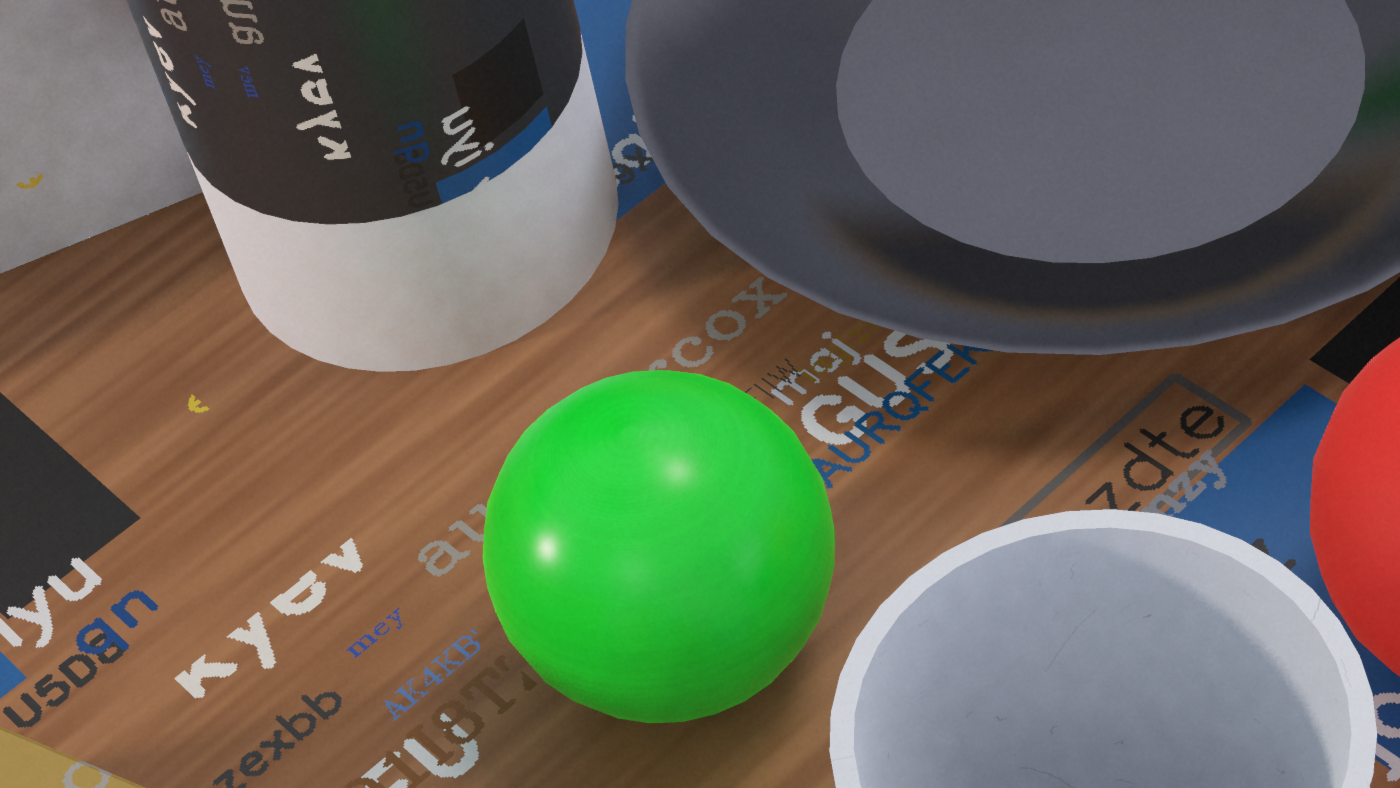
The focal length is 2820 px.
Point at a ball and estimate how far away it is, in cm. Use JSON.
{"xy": [659, 546], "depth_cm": 42.7}
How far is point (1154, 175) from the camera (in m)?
0.526
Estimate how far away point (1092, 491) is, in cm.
48.6
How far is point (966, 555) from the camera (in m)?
0.366
